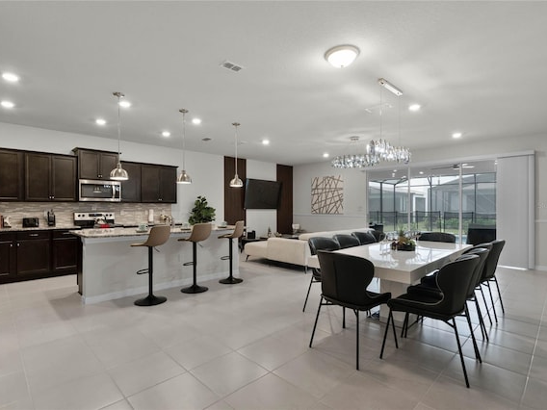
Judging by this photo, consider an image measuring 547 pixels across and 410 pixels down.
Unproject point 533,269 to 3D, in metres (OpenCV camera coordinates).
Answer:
(5.28, 1.32, 6.42)

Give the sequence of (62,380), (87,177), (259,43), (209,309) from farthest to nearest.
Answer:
(87,177), (209,309), (259,43), (62,380)

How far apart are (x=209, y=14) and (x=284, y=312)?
3.24m

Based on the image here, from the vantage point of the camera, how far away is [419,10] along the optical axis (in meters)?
2.37

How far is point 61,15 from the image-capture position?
2386mm

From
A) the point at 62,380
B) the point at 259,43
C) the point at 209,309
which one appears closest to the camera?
the point at 62,380

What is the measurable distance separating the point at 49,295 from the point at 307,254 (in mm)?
4234

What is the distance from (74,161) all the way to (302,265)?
193 inches

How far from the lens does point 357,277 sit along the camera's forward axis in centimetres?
257

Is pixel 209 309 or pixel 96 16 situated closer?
pixel 96 16

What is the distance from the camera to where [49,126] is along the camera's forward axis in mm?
5564

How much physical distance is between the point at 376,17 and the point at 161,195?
233 inches

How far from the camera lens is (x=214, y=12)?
2373 mm

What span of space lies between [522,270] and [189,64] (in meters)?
7.26

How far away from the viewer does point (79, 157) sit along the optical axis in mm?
5820

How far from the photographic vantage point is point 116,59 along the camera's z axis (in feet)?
10.1

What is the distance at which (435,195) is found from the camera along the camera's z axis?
7.95 meters

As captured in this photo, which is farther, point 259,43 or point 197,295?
point 197,295

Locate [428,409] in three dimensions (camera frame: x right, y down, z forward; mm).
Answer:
(1003, 1331, 2025)

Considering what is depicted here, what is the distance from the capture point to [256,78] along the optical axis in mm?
3585

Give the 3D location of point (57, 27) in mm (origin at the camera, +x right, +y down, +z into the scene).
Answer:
(-1833, -1505, 2538)

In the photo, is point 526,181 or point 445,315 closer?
point 445,315

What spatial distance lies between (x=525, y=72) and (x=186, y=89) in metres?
3.93
